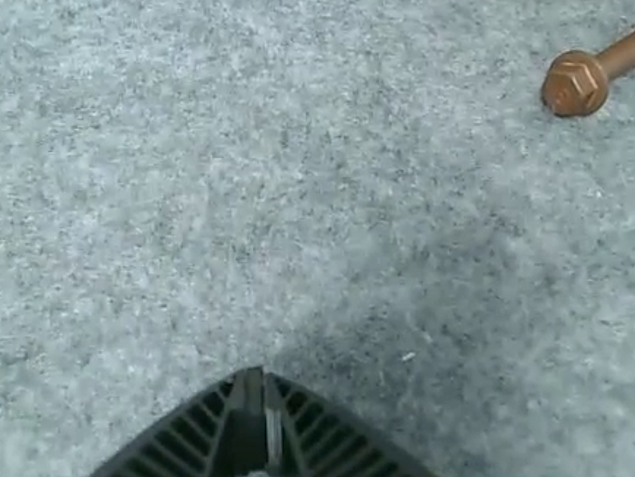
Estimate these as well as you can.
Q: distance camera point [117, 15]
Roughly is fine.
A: Around 22 cm.
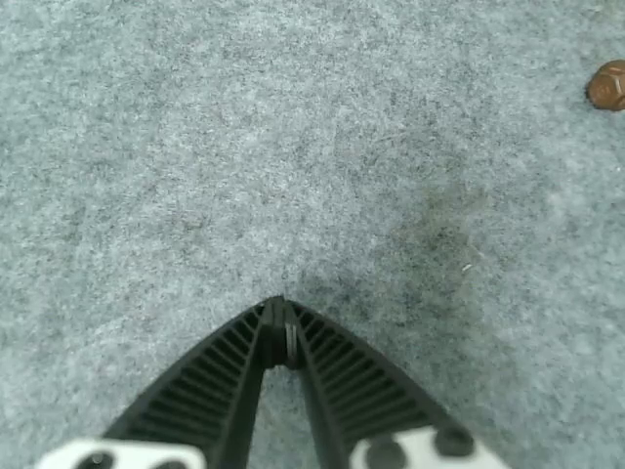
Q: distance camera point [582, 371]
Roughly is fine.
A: Around 15 cm.
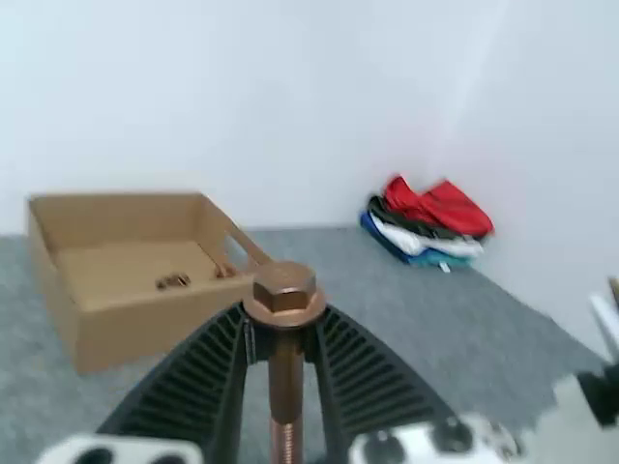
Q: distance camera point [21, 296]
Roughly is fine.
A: Around 39 cm.
